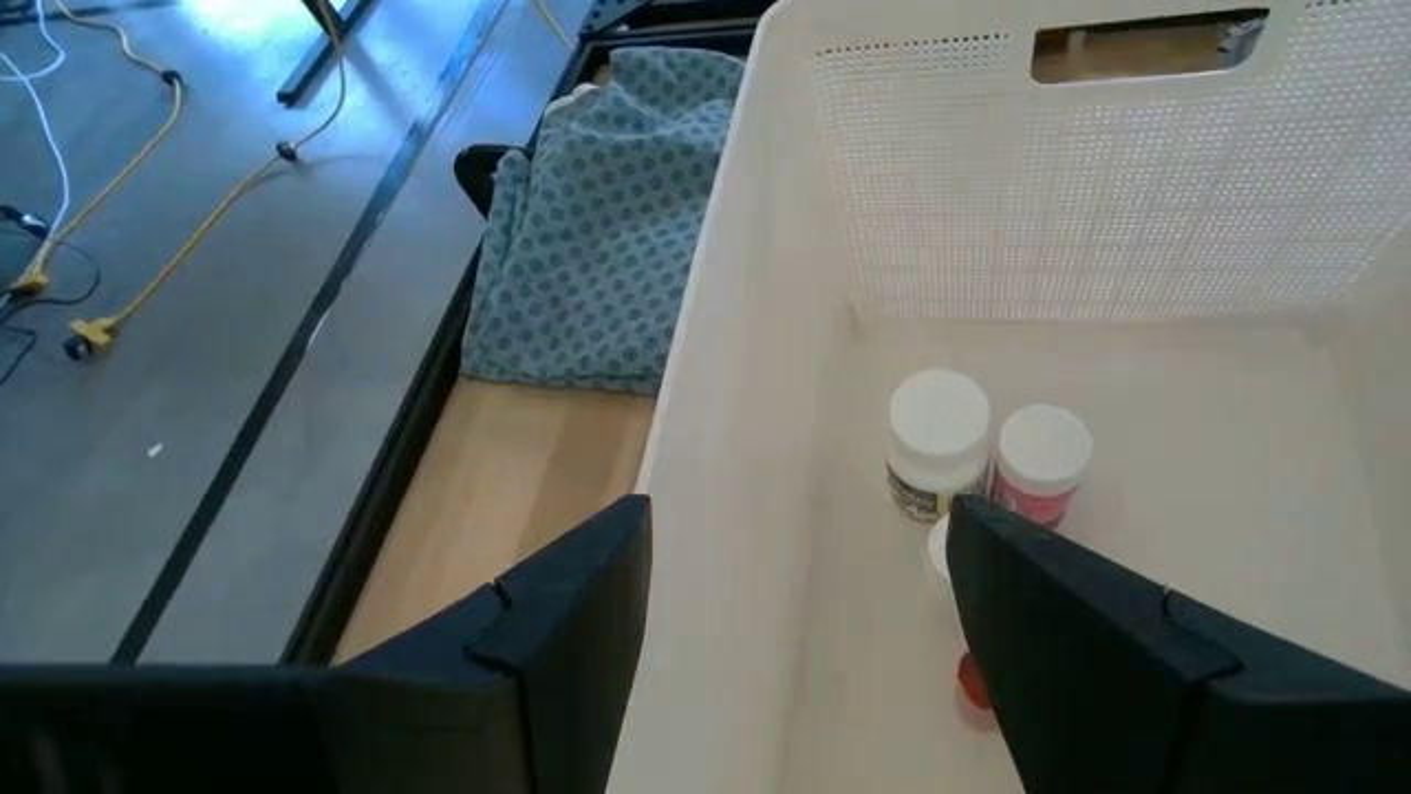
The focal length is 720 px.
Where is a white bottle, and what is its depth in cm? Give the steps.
Pixel: (938, 440)
Edge pixels: (887, 445), (988, 445)
Apparent span = 988 - 887 = 101 px
True span ≈ 4.4 cm
Depth = focal length × true span / apparent span = 720 × 4.4 / 101 = 31.4 cm
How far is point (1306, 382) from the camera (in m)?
0.378
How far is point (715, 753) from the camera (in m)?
0.268
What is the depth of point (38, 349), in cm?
222.9
